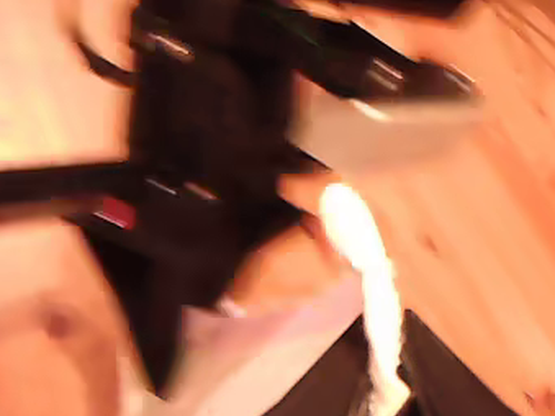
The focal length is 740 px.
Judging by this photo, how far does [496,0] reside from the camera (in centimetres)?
78.8

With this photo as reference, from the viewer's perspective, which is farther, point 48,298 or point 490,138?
point 490,138

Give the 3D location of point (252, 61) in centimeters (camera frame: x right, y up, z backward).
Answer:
(-0.8, 4.9, -24.8)

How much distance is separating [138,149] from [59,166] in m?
0.026

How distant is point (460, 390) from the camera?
9.8 centimetres

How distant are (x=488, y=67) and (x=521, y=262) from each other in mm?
226

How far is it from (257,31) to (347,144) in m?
0.058

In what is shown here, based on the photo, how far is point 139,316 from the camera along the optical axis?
28.9 cm

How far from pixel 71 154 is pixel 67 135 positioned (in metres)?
0.018

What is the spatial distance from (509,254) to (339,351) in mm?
514

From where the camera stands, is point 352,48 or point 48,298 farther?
point 48,298

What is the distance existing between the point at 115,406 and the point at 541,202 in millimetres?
385

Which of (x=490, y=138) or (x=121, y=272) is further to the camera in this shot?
(x=490, y=138)

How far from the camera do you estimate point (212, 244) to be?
0.260 m

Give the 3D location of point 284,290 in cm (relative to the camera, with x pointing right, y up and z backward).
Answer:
(0.5, -5.8, -52.9)

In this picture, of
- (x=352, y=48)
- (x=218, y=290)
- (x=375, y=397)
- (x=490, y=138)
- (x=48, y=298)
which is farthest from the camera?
(x=490, y=138)

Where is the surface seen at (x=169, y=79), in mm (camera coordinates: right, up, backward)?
(-35, 42, -247)

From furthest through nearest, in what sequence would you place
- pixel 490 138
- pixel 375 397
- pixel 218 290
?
pixel 490 138 → pixel 218 290 → pixel 375 397

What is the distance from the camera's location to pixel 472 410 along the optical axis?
0.093m

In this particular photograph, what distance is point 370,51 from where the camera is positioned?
23.1 centimetres

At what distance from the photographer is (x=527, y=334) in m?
0.553

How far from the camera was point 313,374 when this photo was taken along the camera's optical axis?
10.5 cm

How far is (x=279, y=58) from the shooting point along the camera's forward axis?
9.61 inches
